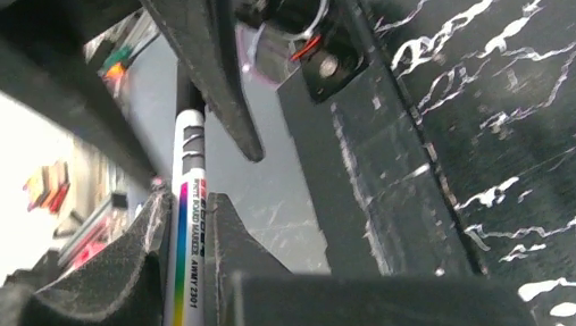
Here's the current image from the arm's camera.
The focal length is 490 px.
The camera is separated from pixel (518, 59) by 35 cm.
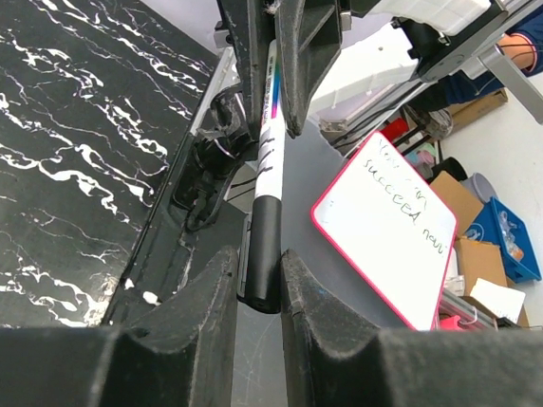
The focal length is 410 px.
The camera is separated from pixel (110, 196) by 48 cm.
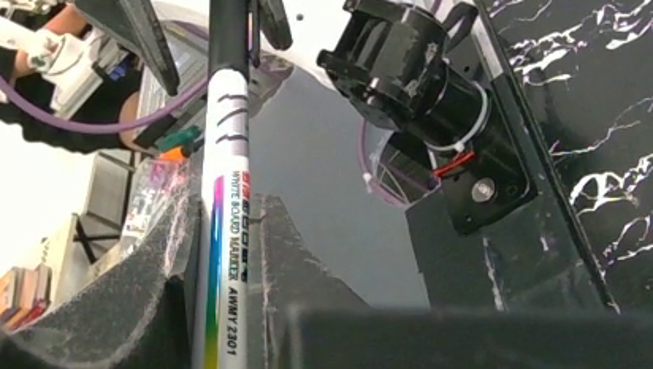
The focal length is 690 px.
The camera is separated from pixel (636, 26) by 50 cm.
